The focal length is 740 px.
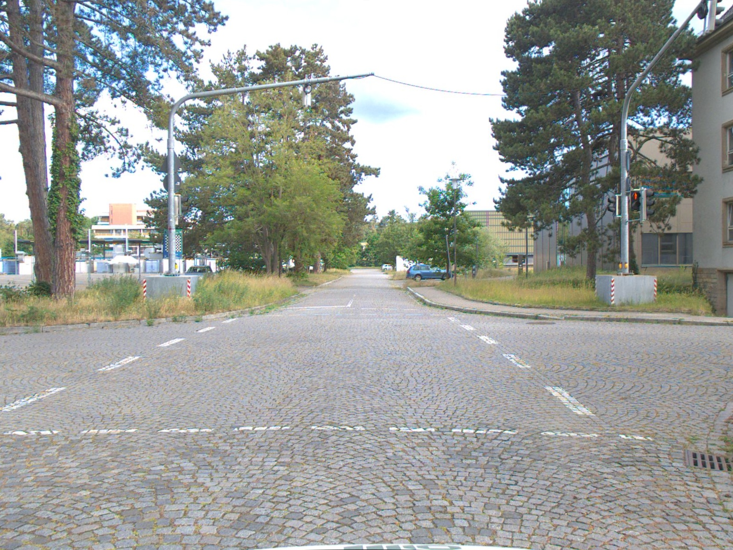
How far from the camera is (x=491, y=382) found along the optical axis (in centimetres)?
923

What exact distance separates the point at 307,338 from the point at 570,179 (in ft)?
98.5

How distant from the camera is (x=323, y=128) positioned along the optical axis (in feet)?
212

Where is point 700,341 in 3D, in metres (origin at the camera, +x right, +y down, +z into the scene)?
(6.16, 1.17, 13.69)

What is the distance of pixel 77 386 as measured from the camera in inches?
362

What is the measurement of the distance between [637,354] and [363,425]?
6.71 metres

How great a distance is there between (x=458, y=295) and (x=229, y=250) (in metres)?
29.8

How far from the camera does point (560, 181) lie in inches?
1497

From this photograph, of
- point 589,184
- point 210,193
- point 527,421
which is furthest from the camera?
point 210,193

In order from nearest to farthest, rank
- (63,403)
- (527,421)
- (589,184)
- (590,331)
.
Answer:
(527,421) < (63,403) < (590,331) < (589,184)

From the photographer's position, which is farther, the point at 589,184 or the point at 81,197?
the point at 589,184

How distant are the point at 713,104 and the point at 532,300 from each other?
18614 mm

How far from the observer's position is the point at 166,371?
10.4m

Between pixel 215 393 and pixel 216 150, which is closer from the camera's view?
pixel 215 393

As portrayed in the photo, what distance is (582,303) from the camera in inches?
931

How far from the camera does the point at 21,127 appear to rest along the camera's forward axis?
22674 millimetres

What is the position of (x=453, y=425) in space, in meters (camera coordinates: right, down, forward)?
(0.81, 1.33, 6.90)

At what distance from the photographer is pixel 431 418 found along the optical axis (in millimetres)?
7052

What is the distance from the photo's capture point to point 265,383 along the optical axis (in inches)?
360

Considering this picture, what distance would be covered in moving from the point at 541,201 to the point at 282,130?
2376 centimetres

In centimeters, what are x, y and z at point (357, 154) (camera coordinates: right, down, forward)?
(-82, -1023, 6602)

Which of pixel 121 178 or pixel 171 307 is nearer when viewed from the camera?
pixel 171 307

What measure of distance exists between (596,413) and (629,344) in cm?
617
